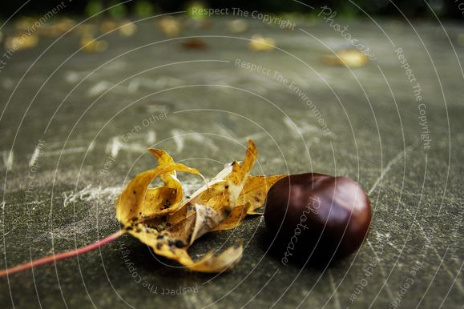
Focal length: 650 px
true width of the chestnut located at column 316, row 217: 3 cm.
the dried leaf located at column 193, row 212 span across: 5 cm.
